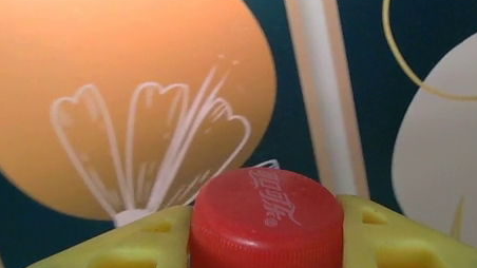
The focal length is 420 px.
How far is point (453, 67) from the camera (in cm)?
37.7
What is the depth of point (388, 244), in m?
0.070
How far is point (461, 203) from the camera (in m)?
0.406
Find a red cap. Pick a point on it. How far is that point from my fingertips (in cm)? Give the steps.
Where the fingertips would meet: pixel (261, 226), depth ≈ 9.3 cm
Red cap: pixel (266, 222), depth ≈ 7.4 cm
Forward = object depth - fingertip depth = 7.4 - 9.3 = -1.9 cm
Right of the fingertips ≈ 0.1 cm
Down from the fingertips ≈ -0.8 cm
Total distance = √(forward² + right² + down²) = √((-1.9)² + 0.1² + (-0.8)²) = 2.1 cm
